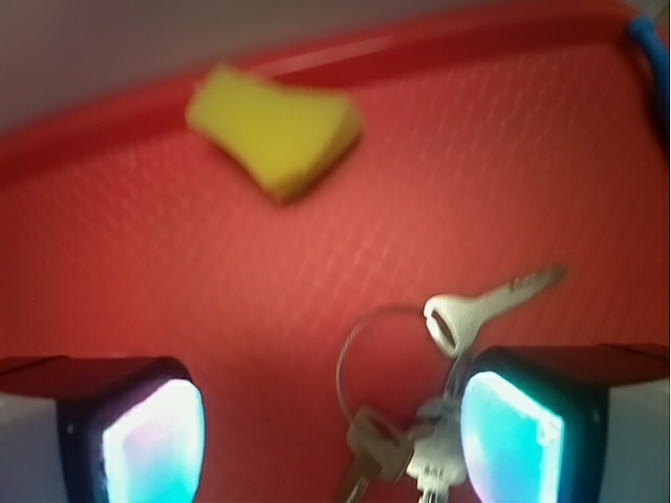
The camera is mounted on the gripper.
> Please tell me the depth of the spot at pixel (295, 245) as seen from the camera. In centimetres, please. Reply in plain English.
The depth of the spot at pixel (295, 245) is 15.0 centimetres.
> From the spot at pixel (192, 37), how far is the spot at pixel (494, 213) in centimetres? Reply in plain English.
The vector from the spot at pixel (192, 37) to the spot at pixel (494, 213) has a length of 17.1 centimetres.
> checking depth order, the spot at pixel (494, 213) or the spot at pixel (192, 37) nearer the camera? Reply in plain English.
Between the spot at pixel (192, 37) and the spot at pixel (494, 213), the nearer to the camera turns out to be the spot at pixel (494, 213).
> Let me check the distance from the spot at pixel (324, 195) to the spot at pixel (295, 245). In centimetres, please. Reply in plain English.
The Euclidean distance from the spot at pixel (324, 195) to the spot at pixel (295, 245) measures 2.6 centimetres.
> how far is the spot at pixel (468, 63) from the spot at pixel (635, 88) in real life
In centimetres, please. Reply in plain English.
A straight line from the spot at pixel (635, 88) to the spot at pixel (468, 63) would be 8.6 centimetres long.
> Compute the depth of the spot at pixel (324, 195) in camera coordinates. In centimetres, please. Reply in plain English.
The spot at pixel (324, 195) lies at roughly 15.2 centimetres from the camera.
